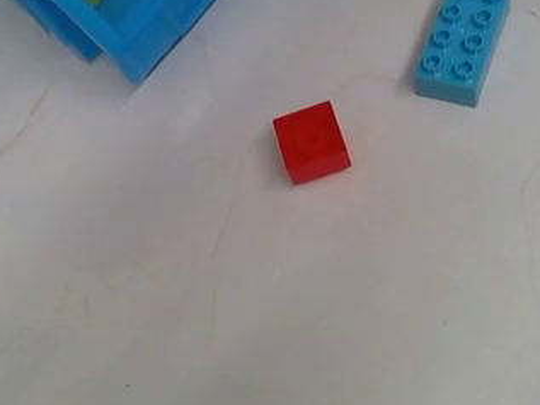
[request] In the camera view, does sliding the small light blue brick at (462, 41) away from the small red brick at (310, 136) mean moving it right or left?
[reply] right
[request] With a barrier placed midway between the small red brick at (310, 136) and the small light blue brick at (462, 41), which side of it in the image, right or left, would the arm reach to grab the small red brick at (310, 136)?
[reply] left
[request] If the photo is cropped starting at the upper edge, would the small light blue brick at (462, 41) be removed before the small red brick at (310, 136)?
[reply] yes
